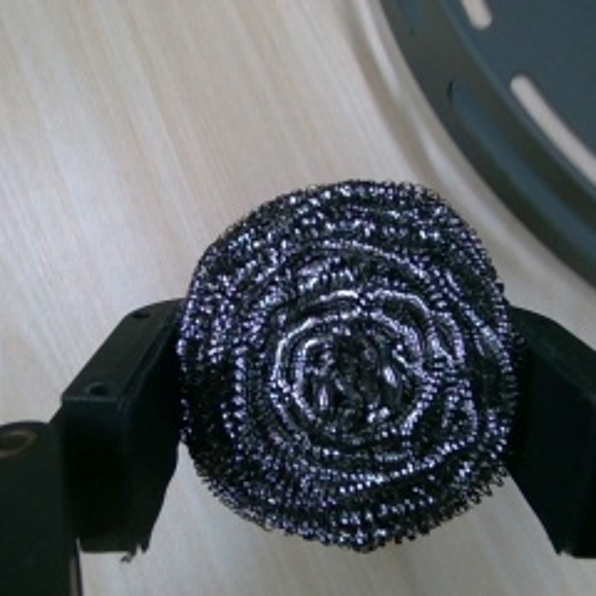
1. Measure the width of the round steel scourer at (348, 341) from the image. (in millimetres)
45 mm
